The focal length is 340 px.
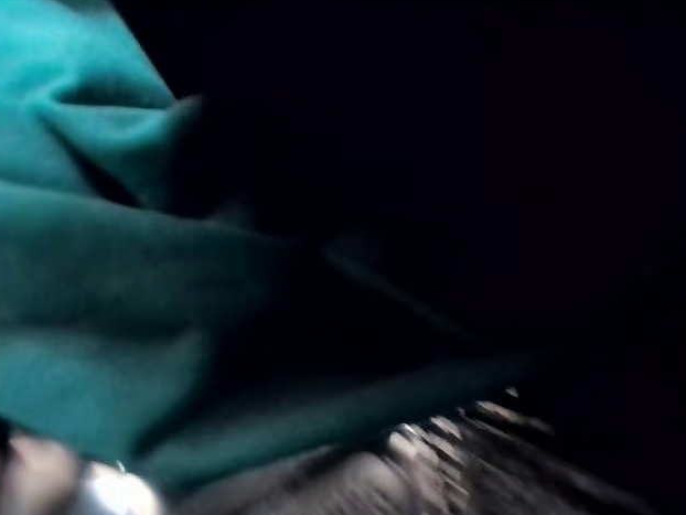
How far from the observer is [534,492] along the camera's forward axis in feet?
0.225

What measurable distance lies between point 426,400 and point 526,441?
0.95 inches

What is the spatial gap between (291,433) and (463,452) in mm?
39

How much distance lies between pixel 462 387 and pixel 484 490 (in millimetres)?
23

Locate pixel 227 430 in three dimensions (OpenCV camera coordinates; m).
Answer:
(-0.025, 0.038, 0.073)

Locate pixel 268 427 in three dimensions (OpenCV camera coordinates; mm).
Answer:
(-16, 36, 72)

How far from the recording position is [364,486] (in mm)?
75

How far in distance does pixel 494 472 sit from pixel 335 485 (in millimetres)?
35

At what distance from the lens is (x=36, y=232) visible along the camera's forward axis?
74mm

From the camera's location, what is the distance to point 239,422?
7.4 centimetres

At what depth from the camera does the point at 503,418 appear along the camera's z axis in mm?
75

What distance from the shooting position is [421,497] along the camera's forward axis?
2.92 inches

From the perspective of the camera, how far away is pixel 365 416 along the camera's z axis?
0.071 m

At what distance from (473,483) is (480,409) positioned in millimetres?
16

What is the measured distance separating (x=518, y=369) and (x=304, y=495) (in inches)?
2.15

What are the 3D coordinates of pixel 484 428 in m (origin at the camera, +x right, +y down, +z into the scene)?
(0.032, 0.039, 0.076)

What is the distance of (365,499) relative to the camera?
7.4 centimetres

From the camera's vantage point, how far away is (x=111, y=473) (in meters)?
0.076
